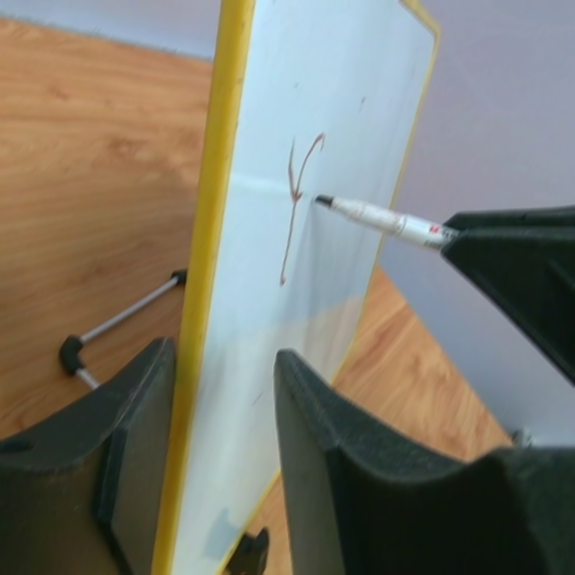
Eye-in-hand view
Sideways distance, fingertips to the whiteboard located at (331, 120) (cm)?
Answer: Probably 3.8 cm right.
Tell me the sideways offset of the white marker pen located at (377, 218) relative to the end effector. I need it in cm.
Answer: 6.0 cm right or so.
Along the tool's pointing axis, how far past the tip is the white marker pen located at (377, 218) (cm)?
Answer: About 7.1 cm, forward only.
